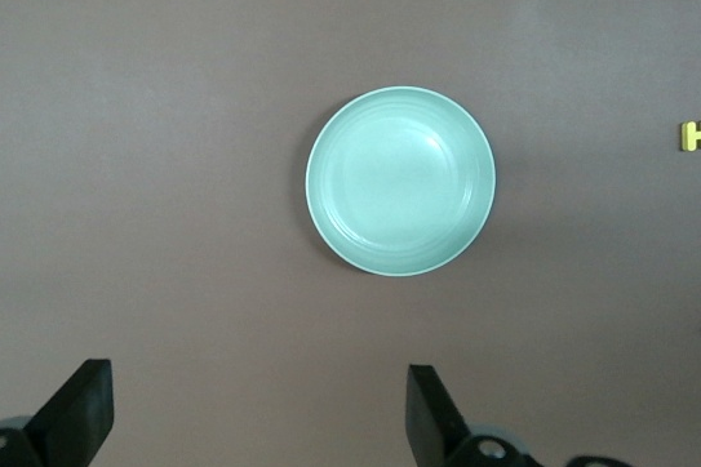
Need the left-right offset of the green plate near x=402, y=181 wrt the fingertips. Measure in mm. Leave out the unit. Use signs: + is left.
-130
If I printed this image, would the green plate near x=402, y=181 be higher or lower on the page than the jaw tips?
higher
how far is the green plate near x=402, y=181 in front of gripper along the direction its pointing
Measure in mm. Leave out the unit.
389
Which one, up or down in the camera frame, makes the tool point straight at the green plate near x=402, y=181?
up
